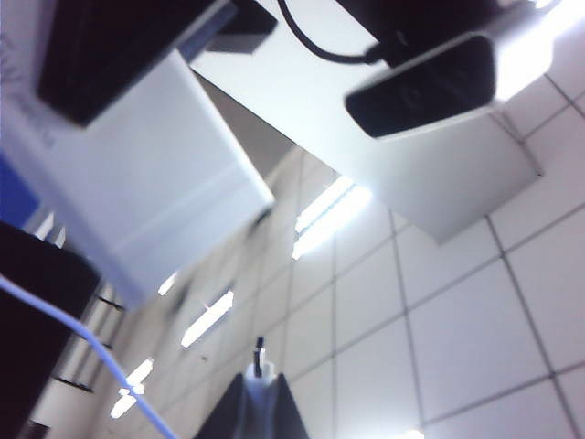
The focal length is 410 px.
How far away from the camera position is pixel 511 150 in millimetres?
2359

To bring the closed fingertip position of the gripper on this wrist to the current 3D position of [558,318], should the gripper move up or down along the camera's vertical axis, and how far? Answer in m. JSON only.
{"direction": "down", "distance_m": 0.424}

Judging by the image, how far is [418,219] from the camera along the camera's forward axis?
2783 millimetres

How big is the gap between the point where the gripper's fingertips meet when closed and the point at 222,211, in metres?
0.040

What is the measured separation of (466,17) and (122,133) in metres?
0.099

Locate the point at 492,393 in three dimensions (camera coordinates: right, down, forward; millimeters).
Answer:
(932, 841, 2004)

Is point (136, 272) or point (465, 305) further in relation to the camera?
point (465, 305)

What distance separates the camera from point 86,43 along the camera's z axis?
7.8 centimetres

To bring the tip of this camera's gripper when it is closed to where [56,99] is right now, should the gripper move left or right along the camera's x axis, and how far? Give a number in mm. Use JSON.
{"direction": "left", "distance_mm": 37}

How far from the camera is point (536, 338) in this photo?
77.55 inches

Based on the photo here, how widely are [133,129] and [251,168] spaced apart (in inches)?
1.20

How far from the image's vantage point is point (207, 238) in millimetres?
97

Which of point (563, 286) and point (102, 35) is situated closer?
point (102, 35)

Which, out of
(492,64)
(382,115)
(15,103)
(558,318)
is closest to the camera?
(15,103)

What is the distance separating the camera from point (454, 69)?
0.401 feet

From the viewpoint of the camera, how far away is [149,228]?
0.292ft

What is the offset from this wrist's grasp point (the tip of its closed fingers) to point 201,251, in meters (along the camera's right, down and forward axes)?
(-0.013, -0.030, 0.000)

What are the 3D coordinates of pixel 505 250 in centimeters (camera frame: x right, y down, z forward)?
(115.6, 17.7, 233.1)

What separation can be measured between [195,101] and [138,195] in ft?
0.085

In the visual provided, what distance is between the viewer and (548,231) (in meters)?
2.180

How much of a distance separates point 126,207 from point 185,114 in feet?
0.081

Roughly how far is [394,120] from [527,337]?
7.273ft

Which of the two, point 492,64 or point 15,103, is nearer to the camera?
point 15,103

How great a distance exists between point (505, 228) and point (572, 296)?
0.568 meters

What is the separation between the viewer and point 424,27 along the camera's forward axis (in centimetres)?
12.6

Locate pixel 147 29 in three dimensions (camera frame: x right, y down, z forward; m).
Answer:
(-0.029, -0.036, 0.080)

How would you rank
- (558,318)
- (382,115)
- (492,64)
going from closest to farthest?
(492,64) < (382,115) < (558,318)
